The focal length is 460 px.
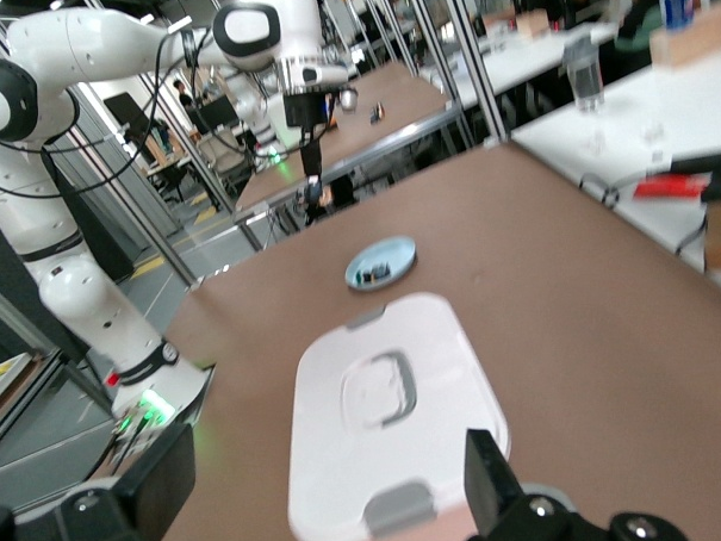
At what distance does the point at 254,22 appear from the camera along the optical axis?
0.60 meters

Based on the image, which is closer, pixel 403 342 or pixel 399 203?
pixel 403 342

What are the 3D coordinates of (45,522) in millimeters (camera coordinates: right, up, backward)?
(-70, -56, -103)

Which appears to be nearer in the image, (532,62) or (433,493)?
(433,493)

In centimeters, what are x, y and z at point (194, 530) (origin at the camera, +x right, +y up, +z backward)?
(-25.7, -40.4, -71.1)

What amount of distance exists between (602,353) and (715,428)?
0.528 ft

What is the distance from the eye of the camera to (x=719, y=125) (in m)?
0.95

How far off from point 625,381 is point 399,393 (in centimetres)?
29.5

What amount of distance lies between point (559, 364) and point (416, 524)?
33.9cm

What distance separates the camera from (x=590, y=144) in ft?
3.75

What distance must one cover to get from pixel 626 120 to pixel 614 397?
0.87 metres

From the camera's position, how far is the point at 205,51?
658 mm

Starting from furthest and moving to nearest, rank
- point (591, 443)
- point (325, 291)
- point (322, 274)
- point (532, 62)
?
point (532, 62), point (322, 274), point (325, 291), point (591, 443)

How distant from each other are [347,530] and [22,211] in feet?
2.38

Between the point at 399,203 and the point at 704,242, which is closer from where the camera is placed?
the point at 704,242

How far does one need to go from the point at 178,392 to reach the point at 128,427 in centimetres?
15.3

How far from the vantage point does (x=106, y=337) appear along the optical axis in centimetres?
90.0

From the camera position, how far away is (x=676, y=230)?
753 mm

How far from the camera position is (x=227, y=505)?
723mm

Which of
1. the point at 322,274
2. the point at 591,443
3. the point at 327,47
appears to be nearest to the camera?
the point at 591,443

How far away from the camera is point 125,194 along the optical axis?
145.7 cm

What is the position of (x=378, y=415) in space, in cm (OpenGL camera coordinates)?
(2.0, -16.6, -52.7)

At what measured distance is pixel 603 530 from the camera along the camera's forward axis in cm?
10.3
